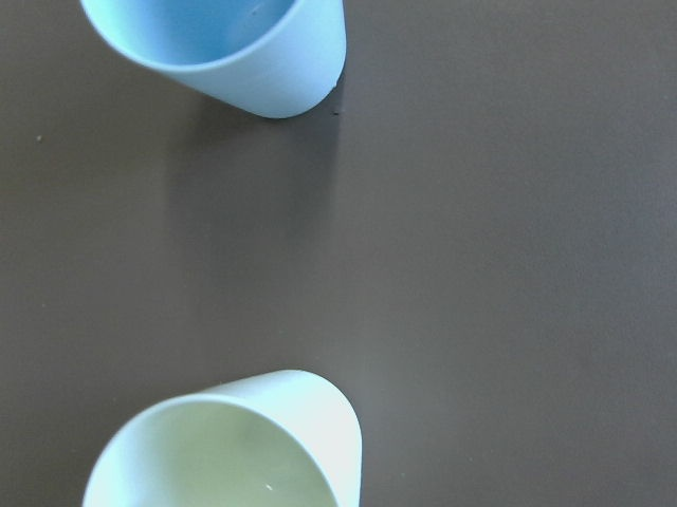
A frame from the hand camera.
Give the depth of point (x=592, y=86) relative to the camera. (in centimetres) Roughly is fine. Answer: 19 cm
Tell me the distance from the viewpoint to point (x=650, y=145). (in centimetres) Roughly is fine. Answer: 19 cm
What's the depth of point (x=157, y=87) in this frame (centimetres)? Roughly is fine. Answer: 23 cm
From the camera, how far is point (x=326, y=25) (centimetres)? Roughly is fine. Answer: 16 cm
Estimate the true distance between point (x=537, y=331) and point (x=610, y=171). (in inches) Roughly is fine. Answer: 3 in
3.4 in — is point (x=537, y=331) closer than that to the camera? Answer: no
